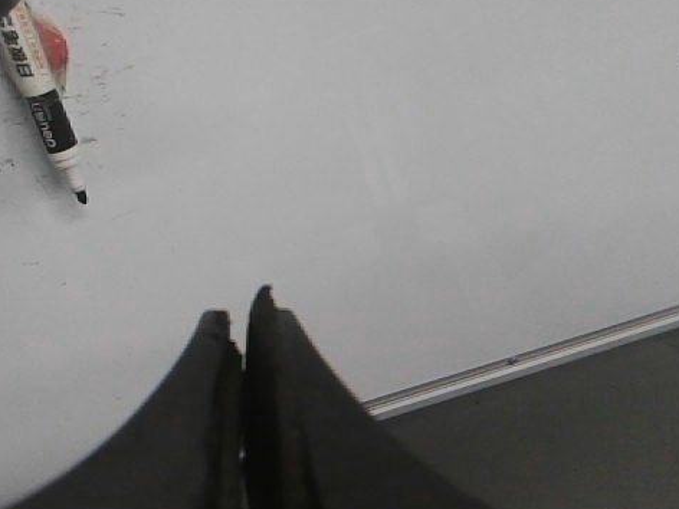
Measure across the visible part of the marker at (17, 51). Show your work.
Physical size ≈ 1.8 cm
Edges: (2, 58), (40, 43)
Size in the image = √((40 - 2)² + (58 - 43)²) = 41 px
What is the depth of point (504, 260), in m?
0.435
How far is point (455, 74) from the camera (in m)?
0.379
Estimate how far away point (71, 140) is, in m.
0.321
